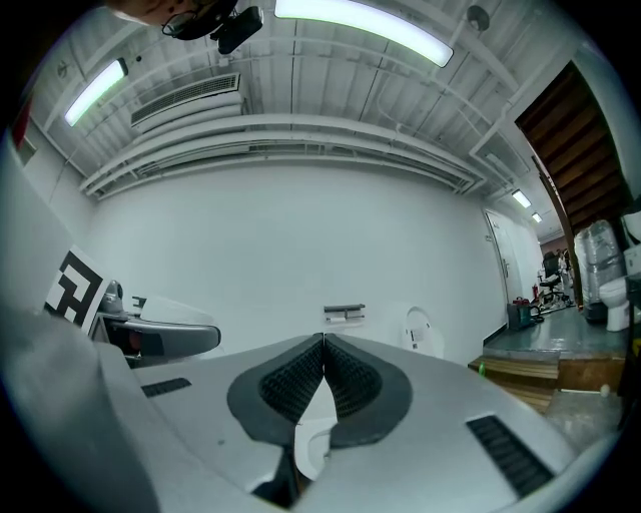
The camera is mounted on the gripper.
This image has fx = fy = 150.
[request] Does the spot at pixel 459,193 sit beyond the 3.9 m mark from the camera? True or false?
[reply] False
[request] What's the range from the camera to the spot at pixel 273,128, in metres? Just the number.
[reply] 1.3
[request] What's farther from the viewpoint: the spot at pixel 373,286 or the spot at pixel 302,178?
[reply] spot at pixel 302,178
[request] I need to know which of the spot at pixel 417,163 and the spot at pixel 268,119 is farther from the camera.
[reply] spot at pixel 417,163
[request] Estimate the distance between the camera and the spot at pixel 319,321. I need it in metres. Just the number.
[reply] 1.1
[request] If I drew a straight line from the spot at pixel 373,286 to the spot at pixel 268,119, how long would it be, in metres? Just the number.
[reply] 1.7
